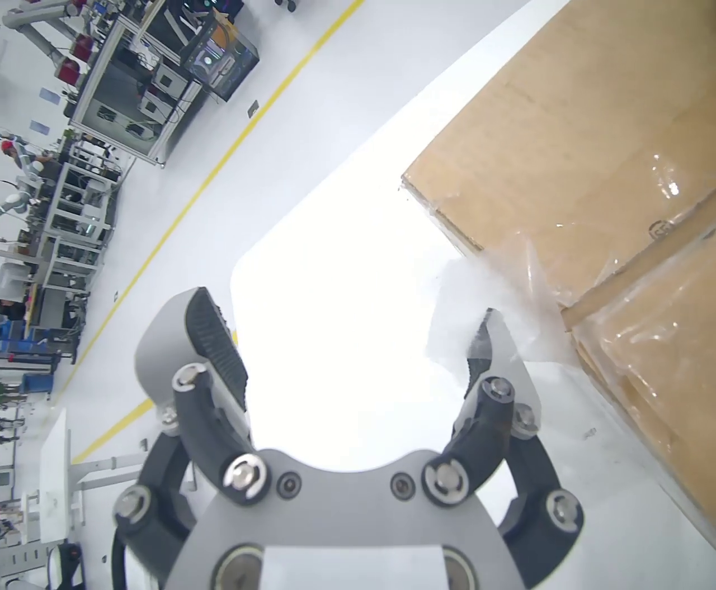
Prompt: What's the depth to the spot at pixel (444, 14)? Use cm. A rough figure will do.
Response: Somewhere near 112 cm.

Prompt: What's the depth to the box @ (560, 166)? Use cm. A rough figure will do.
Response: Somewhere near 12 cm.

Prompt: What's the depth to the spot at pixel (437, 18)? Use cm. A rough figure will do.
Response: Somewhere near 114 cm.

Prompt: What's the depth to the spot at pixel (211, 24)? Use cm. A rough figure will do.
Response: Somewhere near 181 cm.

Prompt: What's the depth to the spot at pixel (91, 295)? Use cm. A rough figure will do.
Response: Somewhere near 367 cm.

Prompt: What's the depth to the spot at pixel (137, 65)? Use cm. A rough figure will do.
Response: Somewhere near 239 cm.

